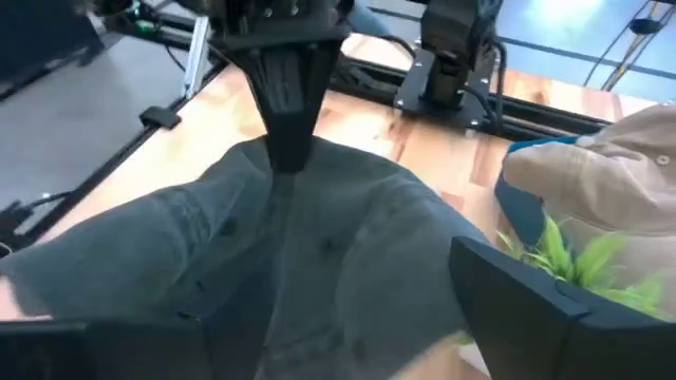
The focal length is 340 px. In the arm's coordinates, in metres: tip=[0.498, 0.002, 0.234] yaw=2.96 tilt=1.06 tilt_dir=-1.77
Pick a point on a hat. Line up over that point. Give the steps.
Hat: pixel (602, 178)
Going straight down, the gripper lands at: (362, 282)
Offset right in the image ≈ 0.214 m
Offset up in the image ≈ 0.134 m
Image right, in the arm's axes = (cos(yaw), sin(yaw)) = (cos(2.96), sin(2.96)) = (-0.984, 0.181)
Image up, in the arm's axes = (-sin(yaw), cos(yaw)) = (-0.181, -0.984)
Move = offset right · image right + offset up · image up = 0.214 · (-0.984, 0.181) + 0.134 · (-0.181, -0.984) = (-0.235, -0.093) m
Goal = tip + move = (0.498, 0.002) + (-0.235, -0.093) = (0.263, -0.091) m
Length of the move = √((-0.235)² + (-0.093)²) = 0.253 m
Lined up before moving (within 0.02 m)? 0.253 ≥ 0.02, so no
